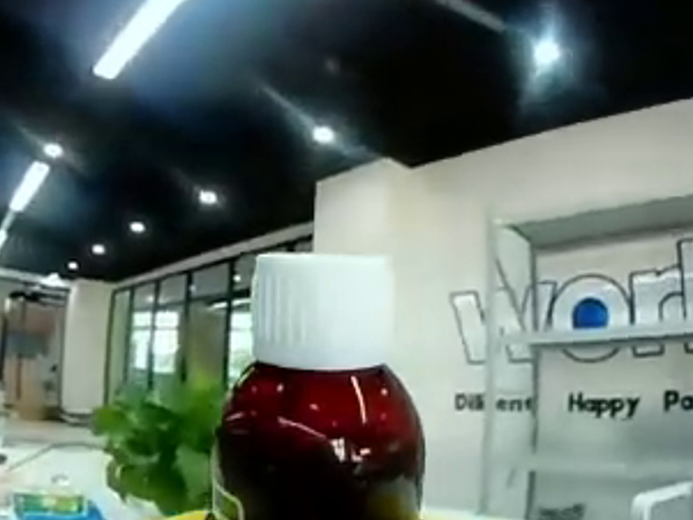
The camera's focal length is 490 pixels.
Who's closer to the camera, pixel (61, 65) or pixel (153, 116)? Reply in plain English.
Pixel (61, 65), by the look of it.
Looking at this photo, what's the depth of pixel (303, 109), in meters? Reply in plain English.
It's about 3.11 metres away.
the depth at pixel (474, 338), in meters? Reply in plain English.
Roughly 2.86 metres.
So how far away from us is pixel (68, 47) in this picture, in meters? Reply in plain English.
Looks like 2.39 metres.
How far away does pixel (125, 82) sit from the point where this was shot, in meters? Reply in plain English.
Looks like 2.80 metres.
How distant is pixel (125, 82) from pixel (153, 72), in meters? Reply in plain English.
Close to 0.24 metres.
